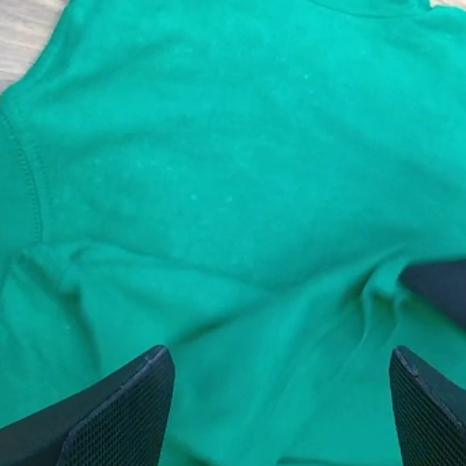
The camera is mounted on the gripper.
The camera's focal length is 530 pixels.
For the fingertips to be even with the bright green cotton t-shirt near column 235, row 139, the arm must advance 17.6 centimeters.
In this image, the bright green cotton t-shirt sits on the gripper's left.
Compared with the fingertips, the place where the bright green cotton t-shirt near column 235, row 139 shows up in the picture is higher.
